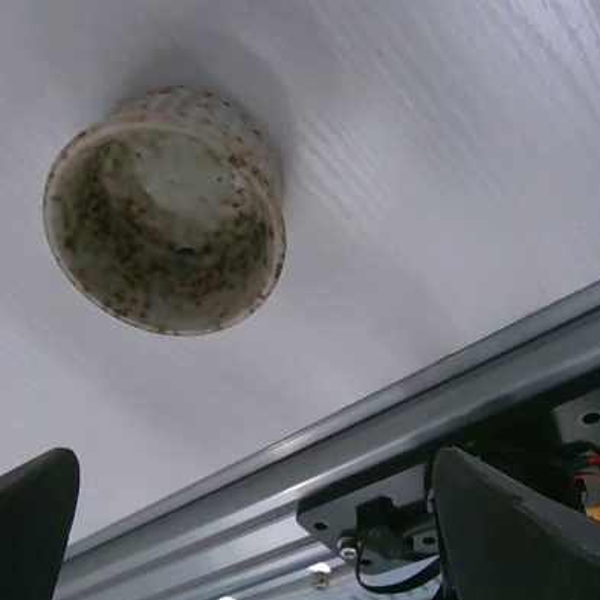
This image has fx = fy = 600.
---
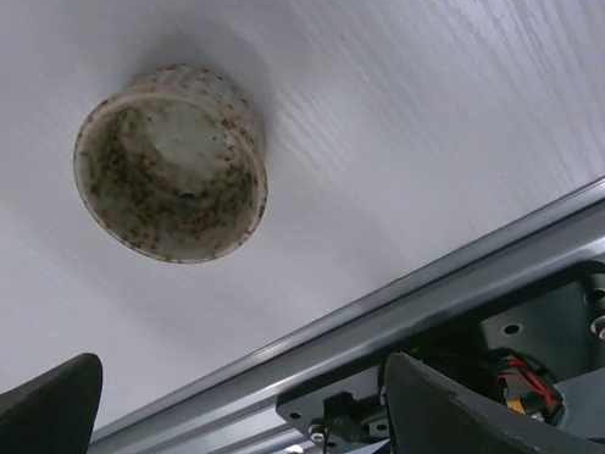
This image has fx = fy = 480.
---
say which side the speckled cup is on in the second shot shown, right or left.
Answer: left
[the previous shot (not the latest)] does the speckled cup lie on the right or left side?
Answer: left
